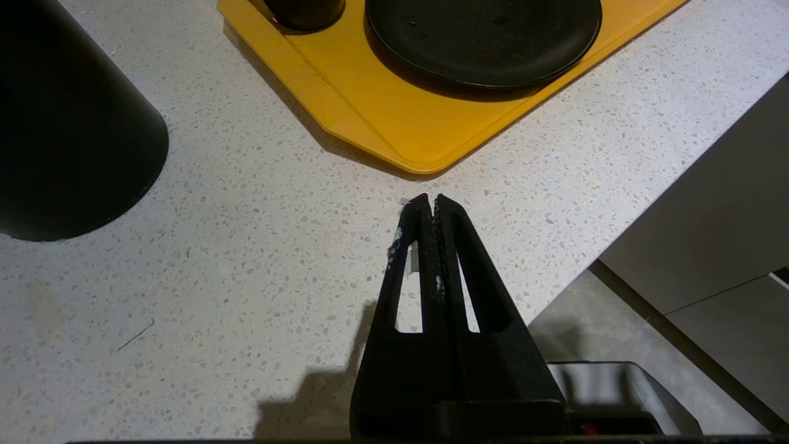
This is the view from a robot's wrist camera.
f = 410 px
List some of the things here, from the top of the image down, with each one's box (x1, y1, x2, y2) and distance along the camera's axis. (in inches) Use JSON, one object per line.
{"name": "yellow tray", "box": [218, 0, 686, 174], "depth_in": 13.1}
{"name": "black plate", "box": [366, 0, 602, 89], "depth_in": 13.3}
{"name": "black cylindrical container", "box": [0, 0, 168, 240], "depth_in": 9.5}
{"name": "gray cabinet", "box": [600, 76, 789, 314], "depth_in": 27.8}
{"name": "gray cabinet", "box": [667, 275, 789, 421], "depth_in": 31.8}

